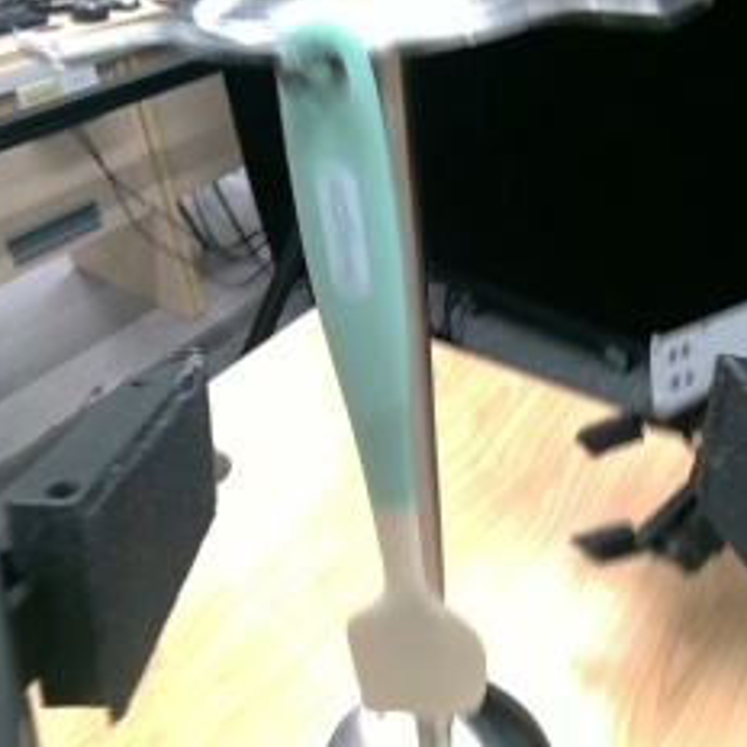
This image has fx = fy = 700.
A rope from the camera is just long enough to reach the spatula located at [413, 642]. Would it reach the teal handle located at [326, 88] too?
yes
Does the spatula located at [413, 642] miss out on being the more distant of it and the teal handle located at [326, 88] from the lens?
no
